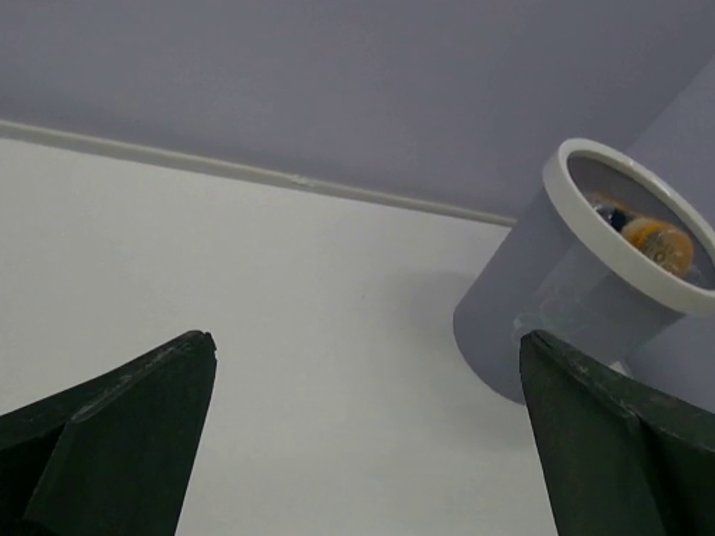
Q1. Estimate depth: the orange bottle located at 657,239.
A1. I'd say 0.550 m.

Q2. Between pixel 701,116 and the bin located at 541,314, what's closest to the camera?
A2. It's the bin located at 541,314.

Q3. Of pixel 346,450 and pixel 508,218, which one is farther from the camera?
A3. Pixel 508,218 is further.

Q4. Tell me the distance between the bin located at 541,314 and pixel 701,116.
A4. Approximately 0.525 m.

